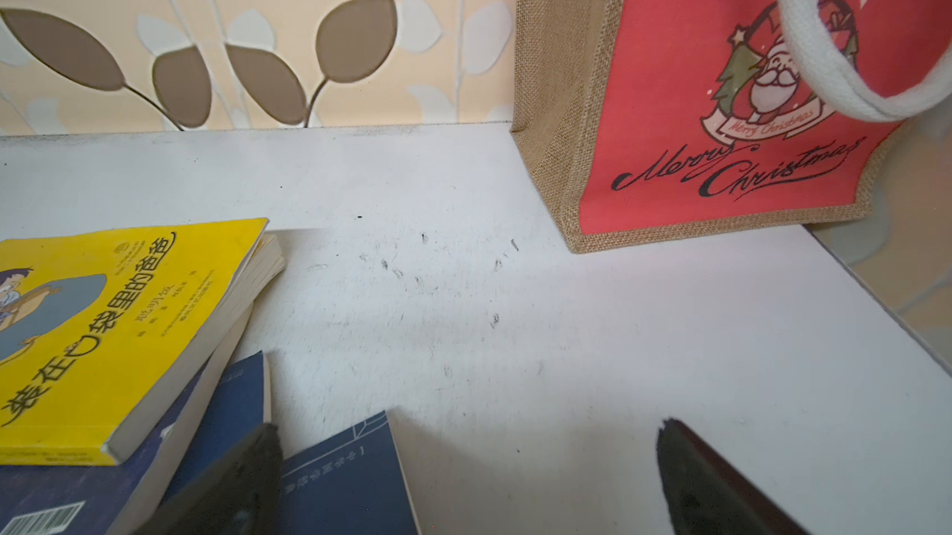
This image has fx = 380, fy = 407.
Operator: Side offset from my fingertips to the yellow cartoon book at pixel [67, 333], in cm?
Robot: 21.5 left
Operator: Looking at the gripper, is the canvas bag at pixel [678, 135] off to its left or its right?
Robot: right
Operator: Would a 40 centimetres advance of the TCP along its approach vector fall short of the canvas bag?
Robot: Nope.
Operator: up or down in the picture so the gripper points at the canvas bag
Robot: up
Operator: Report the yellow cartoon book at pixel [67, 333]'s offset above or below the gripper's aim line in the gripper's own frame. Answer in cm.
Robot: 4.8 down
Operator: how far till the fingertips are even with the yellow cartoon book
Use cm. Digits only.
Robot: 9.4
